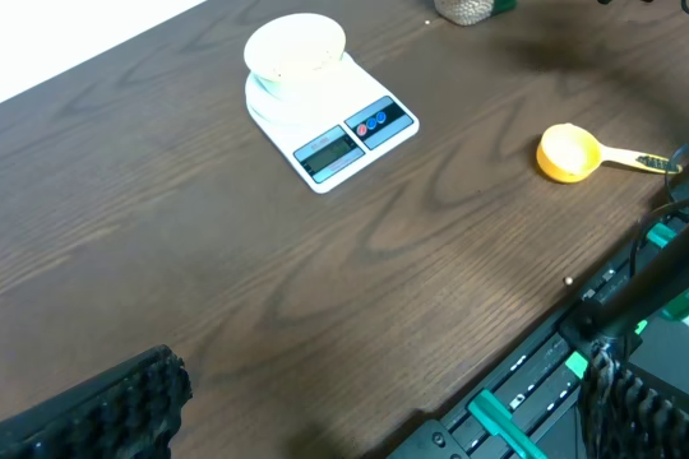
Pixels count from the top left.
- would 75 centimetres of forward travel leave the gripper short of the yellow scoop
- no
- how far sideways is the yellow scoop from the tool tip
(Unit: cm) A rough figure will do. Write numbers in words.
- twenty centimetres right
